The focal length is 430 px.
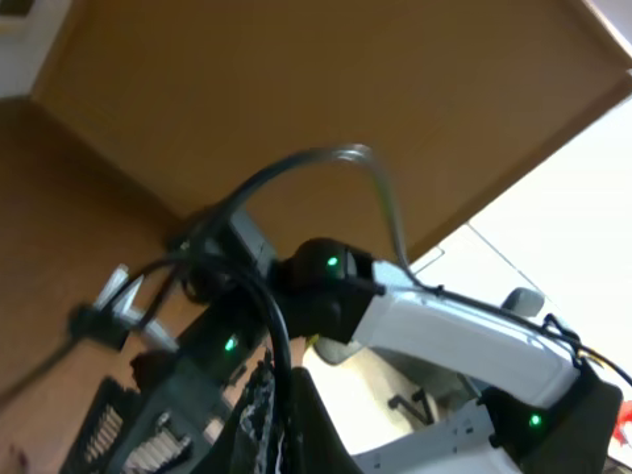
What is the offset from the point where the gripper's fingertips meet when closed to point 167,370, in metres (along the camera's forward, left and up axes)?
(0.175, 0.089, -0.053)

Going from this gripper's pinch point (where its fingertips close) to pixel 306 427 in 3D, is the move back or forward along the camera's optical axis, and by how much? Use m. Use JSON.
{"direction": "back", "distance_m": 0.028}

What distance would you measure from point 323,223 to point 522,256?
2111 mm

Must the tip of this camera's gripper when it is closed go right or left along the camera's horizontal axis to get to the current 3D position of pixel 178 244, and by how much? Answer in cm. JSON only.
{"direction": "left", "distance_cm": 10.1}

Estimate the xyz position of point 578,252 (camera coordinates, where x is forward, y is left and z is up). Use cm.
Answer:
(258.0, -153.1, -8.8)

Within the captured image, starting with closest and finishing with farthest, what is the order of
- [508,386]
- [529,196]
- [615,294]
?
[508,386]
[529,196]
[615,294]

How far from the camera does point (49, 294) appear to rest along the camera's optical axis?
579mm

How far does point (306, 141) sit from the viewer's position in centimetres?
84.3

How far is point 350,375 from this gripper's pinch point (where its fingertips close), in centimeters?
253.0

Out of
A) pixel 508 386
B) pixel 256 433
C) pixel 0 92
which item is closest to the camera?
pixel 256 433

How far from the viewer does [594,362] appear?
36.6 cm

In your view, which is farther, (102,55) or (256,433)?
(102,55)

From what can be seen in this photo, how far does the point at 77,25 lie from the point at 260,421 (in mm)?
957

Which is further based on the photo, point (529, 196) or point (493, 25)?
point (529, 196)

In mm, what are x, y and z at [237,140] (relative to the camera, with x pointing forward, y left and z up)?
(858, 159, 196)

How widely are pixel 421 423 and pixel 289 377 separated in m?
2.878

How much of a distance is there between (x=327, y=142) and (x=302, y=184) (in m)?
0.102

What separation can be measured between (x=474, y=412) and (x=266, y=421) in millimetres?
425

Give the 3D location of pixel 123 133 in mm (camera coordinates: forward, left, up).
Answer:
(874, 406, 218)

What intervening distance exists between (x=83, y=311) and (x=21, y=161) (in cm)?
58.6

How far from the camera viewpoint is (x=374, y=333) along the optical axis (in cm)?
35.0

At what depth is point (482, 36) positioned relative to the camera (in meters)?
0.729

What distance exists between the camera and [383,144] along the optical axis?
2.721 feet

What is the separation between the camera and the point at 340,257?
13.96 inches

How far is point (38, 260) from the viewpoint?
605mm

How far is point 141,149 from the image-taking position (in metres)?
0.885
